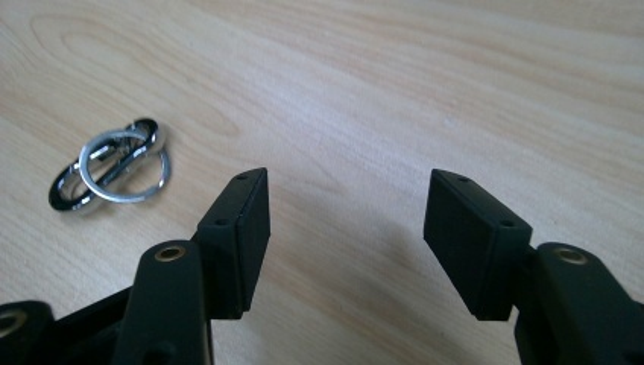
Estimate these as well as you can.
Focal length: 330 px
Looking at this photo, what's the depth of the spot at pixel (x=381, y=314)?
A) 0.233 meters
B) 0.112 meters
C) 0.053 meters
B)
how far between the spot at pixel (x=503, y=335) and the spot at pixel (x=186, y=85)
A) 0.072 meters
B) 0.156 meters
B)
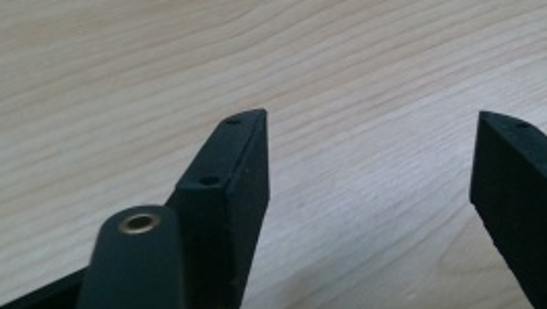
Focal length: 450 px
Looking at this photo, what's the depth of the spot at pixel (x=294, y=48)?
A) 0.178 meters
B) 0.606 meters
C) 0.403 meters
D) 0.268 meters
A)
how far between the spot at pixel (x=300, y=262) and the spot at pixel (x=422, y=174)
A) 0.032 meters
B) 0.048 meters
B)
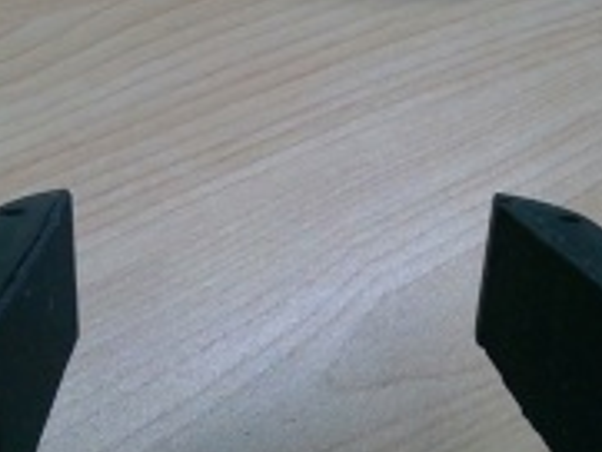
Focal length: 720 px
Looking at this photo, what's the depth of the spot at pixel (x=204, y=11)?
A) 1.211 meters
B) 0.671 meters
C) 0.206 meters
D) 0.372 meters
C)
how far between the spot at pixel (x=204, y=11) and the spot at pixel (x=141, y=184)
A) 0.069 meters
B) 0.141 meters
A)
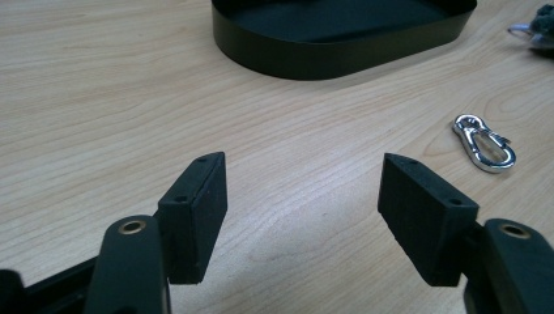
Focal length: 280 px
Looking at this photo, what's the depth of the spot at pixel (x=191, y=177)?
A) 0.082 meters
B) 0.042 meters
A)
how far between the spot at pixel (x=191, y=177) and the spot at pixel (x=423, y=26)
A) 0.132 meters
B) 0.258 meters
B)
